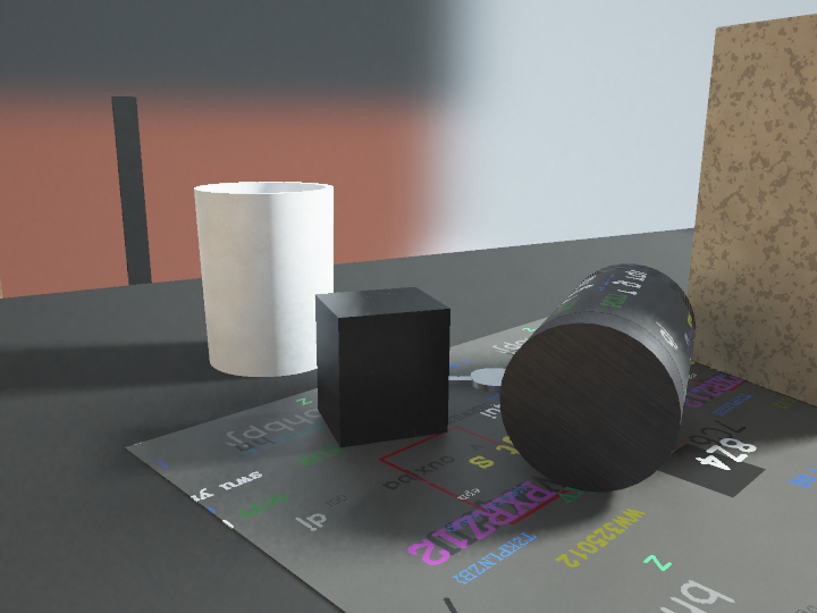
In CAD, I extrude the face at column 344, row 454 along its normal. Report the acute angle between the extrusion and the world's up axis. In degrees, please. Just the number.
0
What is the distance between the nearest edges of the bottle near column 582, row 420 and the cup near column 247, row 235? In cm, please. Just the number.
11.1
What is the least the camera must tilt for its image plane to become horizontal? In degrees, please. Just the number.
76
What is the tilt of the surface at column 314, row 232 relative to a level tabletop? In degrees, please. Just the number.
89
